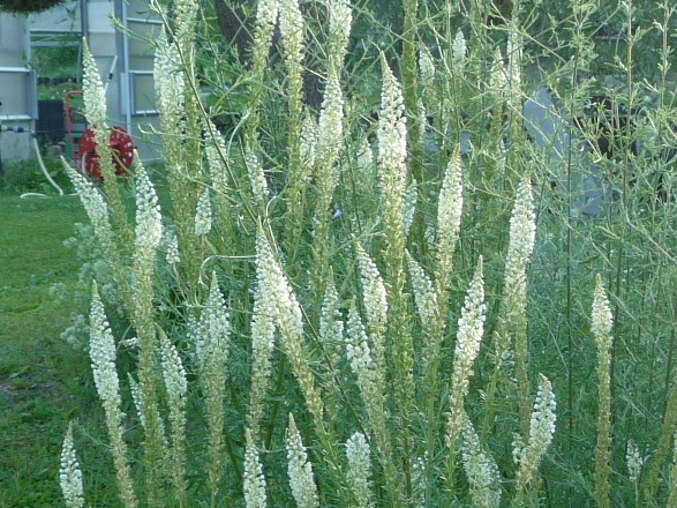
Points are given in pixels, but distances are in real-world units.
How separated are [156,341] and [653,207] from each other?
147 centimetres

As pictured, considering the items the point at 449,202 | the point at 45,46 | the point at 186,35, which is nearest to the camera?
the point at 449,202

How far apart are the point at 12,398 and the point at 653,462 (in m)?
6.53

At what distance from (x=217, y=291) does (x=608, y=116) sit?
2.22 metres

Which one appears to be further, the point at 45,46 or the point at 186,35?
the point at 45,46

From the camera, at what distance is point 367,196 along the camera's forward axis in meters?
3.22

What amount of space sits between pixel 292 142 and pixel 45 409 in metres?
5.62

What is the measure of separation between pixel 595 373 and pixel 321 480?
67 cm

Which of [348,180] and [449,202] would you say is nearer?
[449,202]

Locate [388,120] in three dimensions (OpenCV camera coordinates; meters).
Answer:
(0.08, -0.20, 2.44)

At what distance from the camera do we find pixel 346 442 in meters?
2.49

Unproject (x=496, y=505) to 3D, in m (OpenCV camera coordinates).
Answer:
(0.25, 0.40, 2.49)

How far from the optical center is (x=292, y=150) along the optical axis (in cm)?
292

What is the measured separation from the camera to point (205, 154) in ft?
9.68

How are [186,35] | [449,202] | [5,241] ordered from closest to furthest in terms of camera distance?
[449,202] < [186,35] < [5,241]

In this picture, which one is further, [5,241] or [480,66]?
[5,241]

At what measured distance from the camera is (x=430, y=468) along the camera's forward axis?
2481 mm

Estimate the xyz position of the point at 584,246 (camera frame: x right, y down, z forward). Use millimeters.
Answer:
(577, -17, 3677)

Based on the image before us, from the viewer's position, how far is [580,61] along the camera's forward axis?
375cm

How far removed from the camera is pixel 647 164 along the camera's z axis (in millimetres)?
4062

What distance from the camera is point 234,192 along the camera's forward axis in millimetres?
3026

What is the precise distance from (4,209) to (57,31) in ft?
17.4

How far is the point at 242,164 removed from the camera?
3.25 metres
